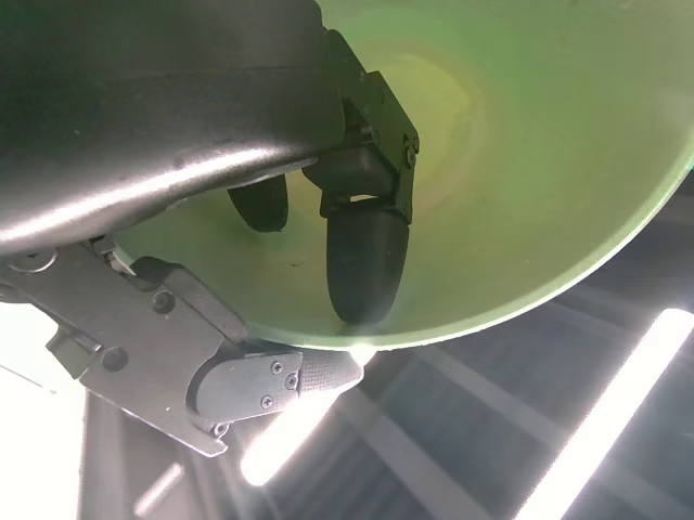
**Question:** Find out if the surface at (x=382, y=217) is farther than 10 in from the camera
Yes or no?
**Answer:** No.

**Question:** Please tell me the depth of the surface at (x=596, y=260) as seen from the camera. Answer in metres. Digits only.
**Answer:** 0.125

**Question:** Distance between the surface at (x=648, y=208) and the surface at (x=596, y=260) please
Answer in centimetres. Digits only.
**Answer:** 2.0

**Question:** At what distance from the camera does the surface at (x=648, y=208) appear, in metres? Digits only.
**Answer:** 0.121

